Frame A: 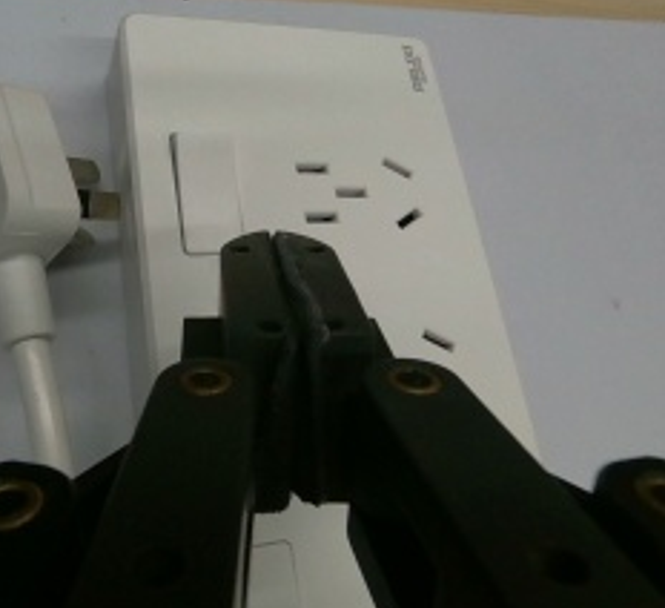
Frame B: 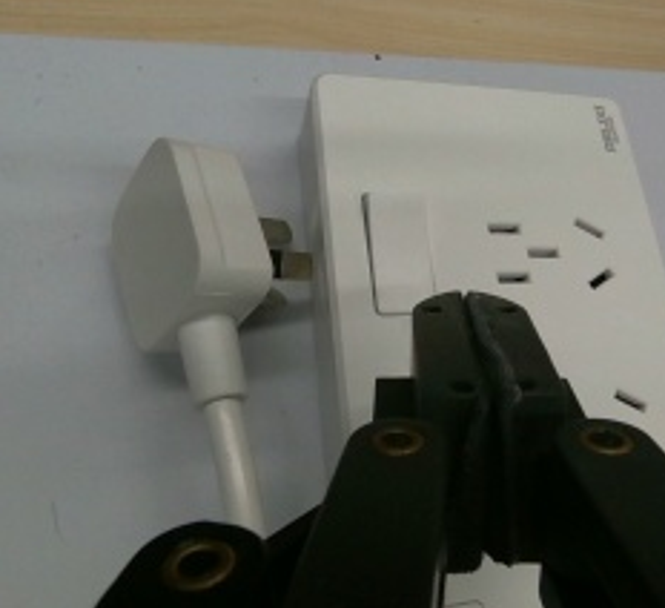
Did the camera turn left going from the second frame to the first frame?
No

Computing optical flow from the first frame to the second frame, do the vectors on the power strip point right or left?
Right

